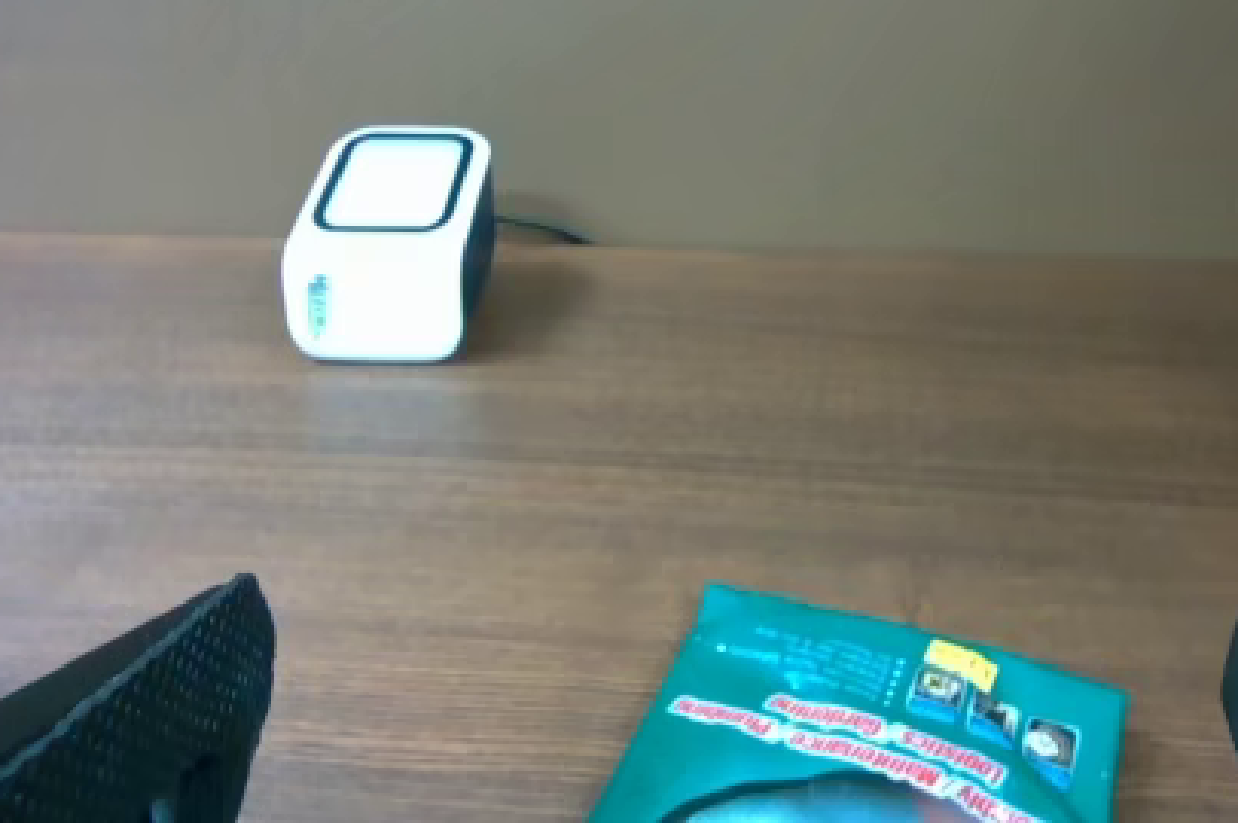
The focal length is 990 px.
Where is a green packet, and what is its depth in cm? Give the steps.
Pixel: (837, 717)
Opposite edges: (654, 704), (1126, 704)
Apparent size = 1126 - 654 = 472 px
Actual size ≈ 14.1 cm
Depth = focal length * actual size / apparent size = 990 * 14.1 / 472 = 29.6 cm
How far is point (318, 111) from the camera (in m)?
0.615
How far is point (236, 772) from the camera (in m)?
0.089
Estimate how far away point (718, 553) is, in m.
0.381
